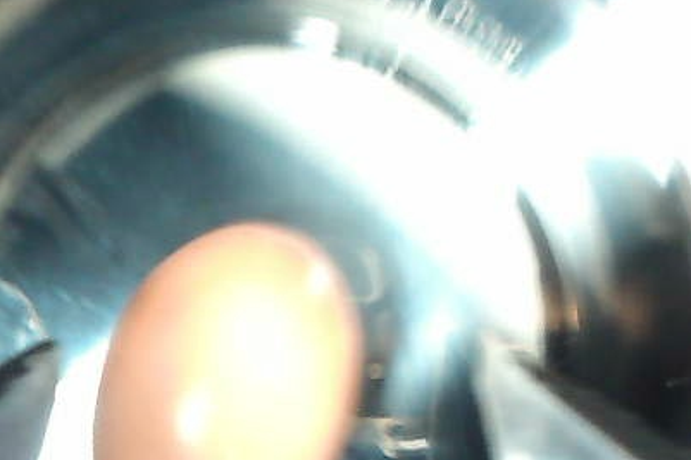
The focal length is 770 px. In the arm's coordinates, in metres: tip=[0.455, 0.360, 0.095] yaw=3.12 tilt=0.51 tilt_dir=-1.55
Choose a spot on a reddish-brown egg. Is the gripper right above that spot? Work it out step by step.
Reddish-brown egg: pixel (231, 393)
Spot straight below the gripper: (287, 359)
Error right in the image ≈ -0.008 m
Error up in the image ≈ -0.004 m
Image right, in the arm's axes = (cos(yaw), sin(yaw)) = (cos(3.12), sin(3.12)) = (-1.000, 0.022)
Image up, in the arm's axes = (-sin(yaw), cos(yaw)) = (-0.022, -1.000)
Move = error right × image right + error up × image up = -0.008 × (-1.000, 0.022) + (-0.004) × (-0.022, -1.000) = (0.008, 0.004) m
Target = tip + move = (0.455, 0.360) + (0.008, 0.004) = (0.463, 0.364) m
Distance to move = √(0.008² + 0.004²) = 0.009 m
Lined up (within 0.02 m)? 0.009 < 0.02, so yes
